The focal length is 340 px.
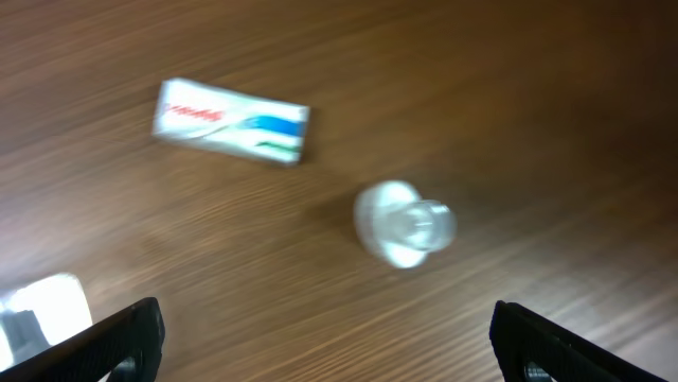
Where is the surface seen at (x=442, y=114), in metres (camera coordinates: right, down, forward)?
(0.108, -0.077, 0.348)

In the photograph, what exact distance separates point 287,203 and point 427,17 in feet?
0.788

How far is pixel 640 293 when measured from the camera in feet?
1.154

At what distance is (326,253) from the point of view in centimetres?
32.3

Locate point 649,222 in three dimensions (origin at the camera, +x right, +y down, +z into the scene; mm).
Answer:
(332, 34, 360)

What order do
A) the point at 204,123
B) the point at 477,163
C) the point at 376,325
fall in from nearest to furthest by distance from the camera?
the point at 204,123 < the point at 376,325 < the point at 477,163

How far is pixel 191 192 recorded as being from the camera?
315 millimetres

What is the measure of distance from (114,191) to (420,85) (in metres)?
0.307

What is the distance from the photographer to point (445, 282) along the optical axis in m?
0.332

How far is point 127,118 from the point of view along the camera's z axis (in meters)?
0.316

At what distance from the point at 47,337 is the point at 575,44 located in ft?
1.933

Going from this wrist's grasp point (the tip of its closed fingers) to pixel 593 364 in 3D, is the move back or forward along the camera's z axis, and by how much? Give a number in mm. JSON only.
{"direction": "back", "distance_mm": 34}

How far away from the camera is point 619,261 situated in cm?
35.3

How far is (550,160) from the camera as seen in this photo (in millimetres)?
355

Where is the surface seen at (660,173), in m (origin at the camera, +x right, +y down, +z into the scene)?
(0.350, -0.017, 0.367)

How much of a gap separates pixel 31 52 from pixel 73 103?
0.061 m

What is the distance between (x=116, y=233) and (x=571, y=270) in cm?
44.1

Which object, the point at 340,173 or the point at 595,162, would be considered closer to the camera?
the point at 340,173

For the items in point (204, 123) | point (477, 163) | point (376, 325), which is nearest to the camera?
point (204, 123)

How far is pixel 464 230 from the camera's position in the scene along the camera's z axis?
1.111ft

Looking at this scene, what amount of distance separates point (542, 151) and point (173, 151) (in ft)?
1.208

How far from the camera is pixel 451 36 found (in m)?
0.357

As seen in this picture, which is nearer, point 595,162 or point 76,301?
point 76,301

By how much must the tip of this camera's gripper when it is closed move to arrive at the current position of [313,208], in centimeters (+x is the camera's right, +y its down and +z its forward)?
(-2.1, -1.7, 23.1)

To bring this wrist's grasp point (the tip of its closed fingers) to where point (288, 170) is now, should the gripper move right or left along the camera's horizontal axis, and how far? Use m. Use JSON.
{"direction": "left", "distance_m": 0.045}

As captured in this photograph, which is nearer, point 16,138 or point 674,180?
point 16,138

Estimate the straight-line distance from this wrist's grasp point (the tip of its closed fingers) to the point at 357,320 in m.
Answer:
0.243
